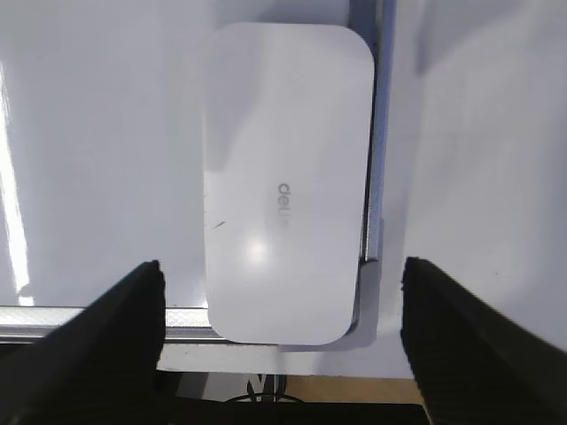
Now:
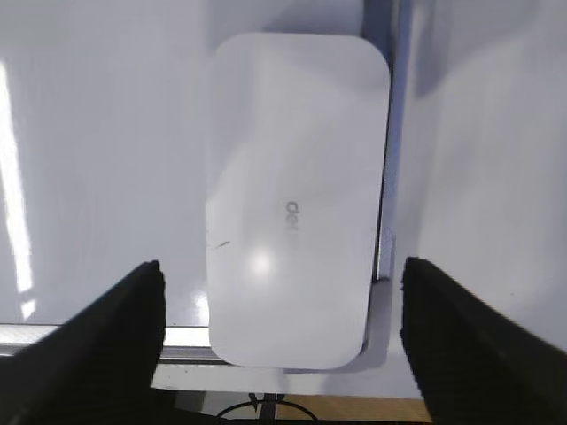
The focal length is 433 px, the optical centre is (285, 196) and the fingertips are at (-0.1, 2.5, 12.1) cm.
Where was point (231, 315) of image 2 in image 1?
[229, 296]
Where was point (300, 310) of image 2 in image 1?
[293, 289]
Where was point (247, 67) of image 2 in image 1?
[242, 56]
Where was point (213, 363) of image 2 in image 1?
[213, 342]
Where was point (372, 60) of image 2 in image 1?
[357, 51]
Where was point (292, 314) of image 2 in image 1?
[286, 293]
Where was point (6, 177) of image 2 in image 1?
[4, 177]
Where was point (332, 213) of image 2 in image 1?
[321, 195]
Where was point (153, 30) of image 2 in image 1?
[152, 24]
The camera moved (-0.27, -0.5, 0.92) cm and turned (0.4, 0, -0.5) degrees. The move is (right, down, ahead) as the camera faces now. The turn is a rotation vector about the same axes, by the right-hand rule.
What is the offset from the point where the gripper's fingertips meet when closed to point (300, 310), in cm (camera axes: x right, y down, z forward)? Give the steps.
In image 1: (293, 289)
Lens distortion: small
Without the rotation = (293, 289) rotated by (-0.4, 0, 0.5) degrees = (292, 292)
Disparity in y = 292 - 310 = -18 px
Pixels from centre = 292 - 196 = 96 px
Depth = (focal length * move down - pixels from centre * move ahead) / disparity = (433 * (-0.5) - 96 * 0.92) / (-18) = (-216.5 - 88.32) / (-18) = -304.82 / (-18) = 16.9 cm
Right of the camera = (x - centre x) * depth / focal length = (300 - 285) * 16.9 / 433 = 0.6 cm
Down from the camera = (y - centre y) * depth / focal length = (310 - 196) * 16.9 / 433 = 4.4 cm
From the fingertips = (right, down, depth) - fingertips = (0.6, 4.4, 16.9) - (-0.1, 2.5, 12.1) = (0.7, 1.9, 4.8) cm
Would the fingertips close on that exact spot? no
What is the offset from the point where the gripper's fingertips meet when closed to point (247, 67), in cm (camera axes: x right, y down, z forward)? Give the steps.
In image 1: (242, 56)
Lens distortion: small
Without the rotation = (242, 56) rotated by (-0.4, 0, 0.5) degrees = (243, 59)
Disparity in y = 59 - 67 = -8 px, too small to triangulate
Depth by eye ~ 14.4 cm
Right of the camera = (x - centre x) * depth / focal length = (247 - 285) * 14.4 / 433 = -1.3 cm
Down from the camera = (y - centre y) * depth / focal length = (67 - 196) * 14.4 / 433 = -4.3 cm
From the fingertips = (right, down, depth) - fingertips = (-1.3, -4.3, 14.4) - (-0.1, 2.5, 12.1) = (-1.2, -6.8, 2.3) cm
Would the fingertips close on that exact spot? no
